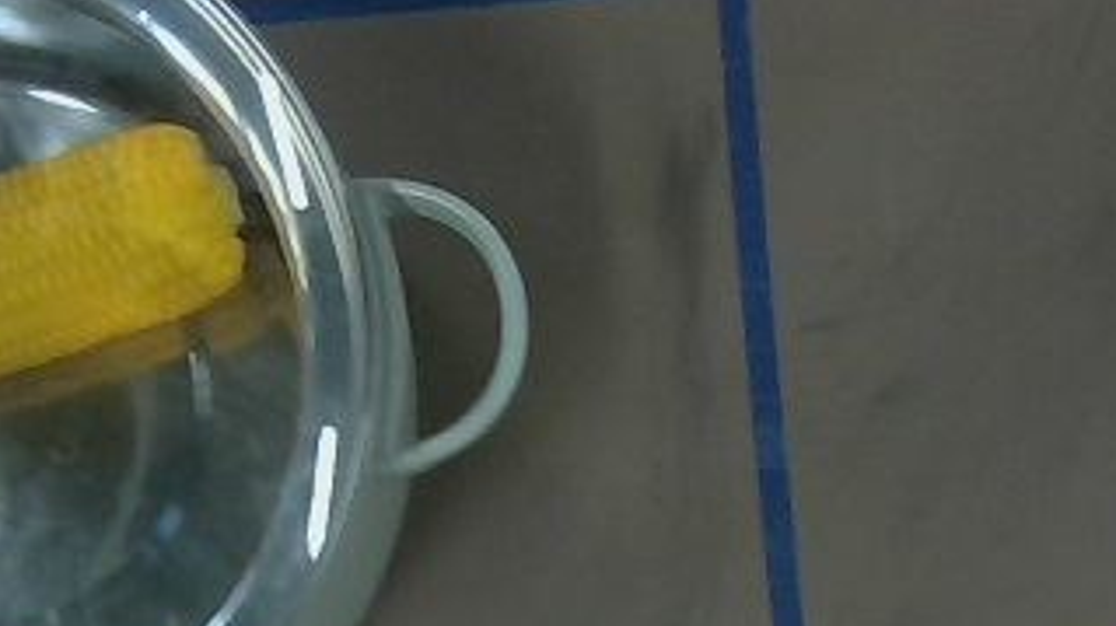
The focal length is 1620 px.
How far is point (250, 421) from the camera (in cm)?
45.5
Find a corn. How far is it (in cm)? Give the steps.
Pixel: (110, 239)
Endpoints: (51, 158), (113, 337)
Span in pixels = √((113 - 51)² + (337 - 158)²) = 189 px
True span ≈ 4.8 cm
Distance from the camera = focal length · true span / span in pixels = 1620 · 4.8 / 189 = 41.1 cm
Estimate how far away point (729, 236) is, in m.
0.507
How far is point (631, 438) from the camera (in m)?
0.505
